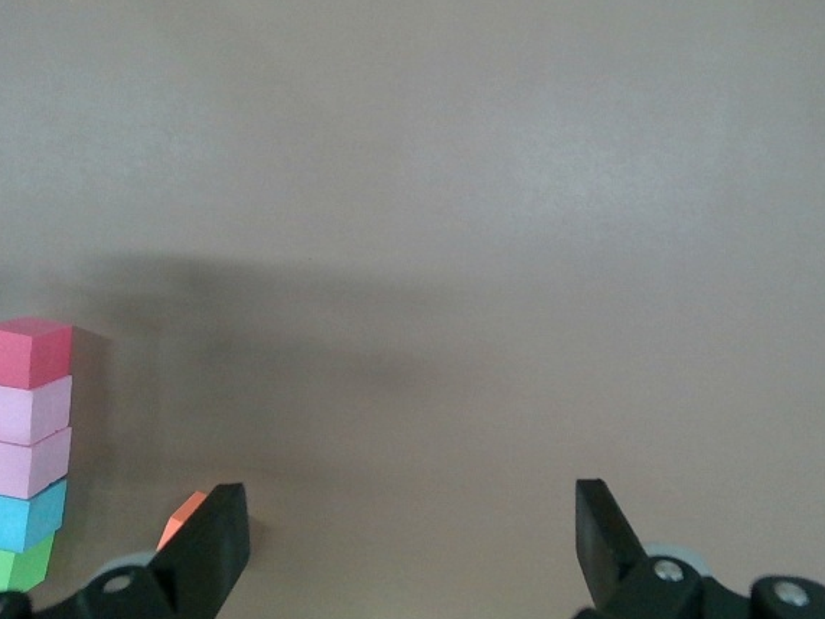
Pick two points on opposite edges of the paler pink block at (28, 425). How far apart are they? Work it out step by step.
Actual span ≈ 6.2 cm
Endpoints: (28, 390), (28, 445)
Span in the image = 445 − 390 = 55 px
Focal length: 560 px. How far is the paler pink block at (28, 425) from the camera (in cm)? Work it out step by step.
Distance from the camera = focal length × actual span / span in the image = 560 × 6.2 / 55 = 63.1 cm
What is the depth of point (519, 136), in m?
0.59
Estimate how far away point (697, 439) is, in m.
0.62
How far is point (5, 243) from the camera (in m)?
0.65
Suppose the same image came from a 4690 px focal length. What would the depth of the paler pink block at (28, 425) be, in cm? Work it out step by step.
Distance from the camera = focal length × actual span / span in the image = 4690 × 6.2 / 55 = 528.7 cm
